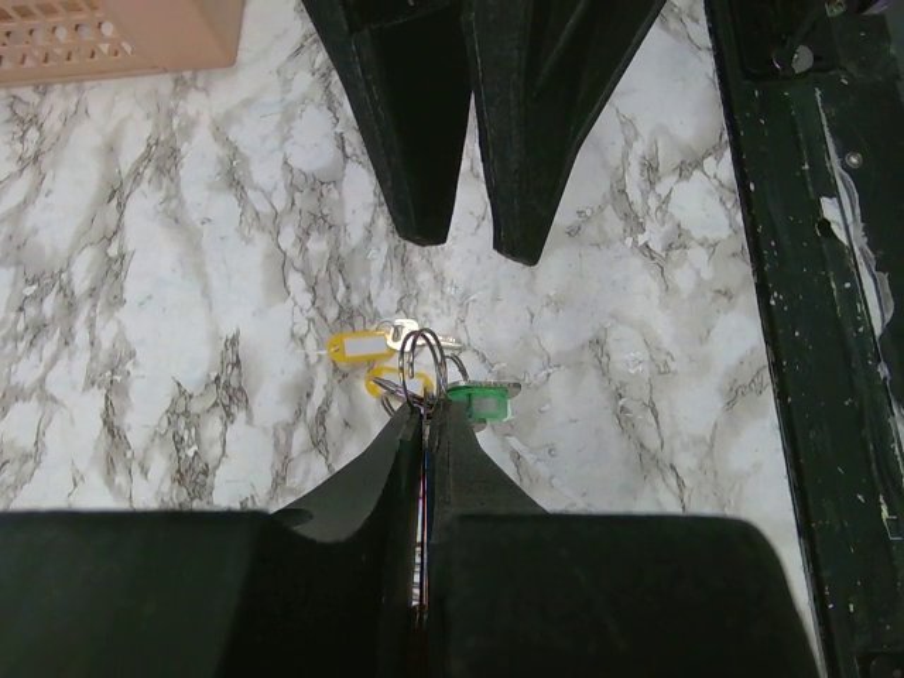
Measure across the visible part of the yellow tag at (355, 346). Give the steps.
True span: about 4.2 cm
Opposite edges: (328, 349), (387, 344)
Span in pixels = sqrt((387 - 328)^2 + (349 - 344)^2) = 59 px
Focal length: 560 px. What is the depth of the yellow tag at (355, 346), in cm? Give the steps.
Depth = focal length * true span / span in pixels = 560 * 4.2 / 59 = 39.9 cm
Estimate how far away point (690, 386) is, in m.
0.369
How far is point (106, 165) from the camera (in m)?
0.473
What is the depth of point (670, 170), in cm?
41.9
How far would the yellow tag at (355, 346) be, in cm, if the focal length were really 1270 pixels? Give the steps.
Depth = focal length * true span / span in pixels = 1270 * 4.2 / 59 = 90.4 cm
